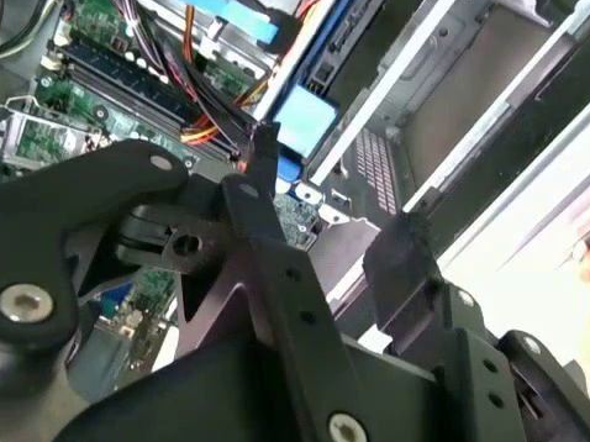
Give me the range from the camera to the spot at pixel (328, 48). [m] 0.204
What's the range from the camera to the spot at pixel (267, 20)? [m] 0.162
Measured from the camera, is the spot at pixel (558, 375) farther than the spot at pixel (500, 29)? no
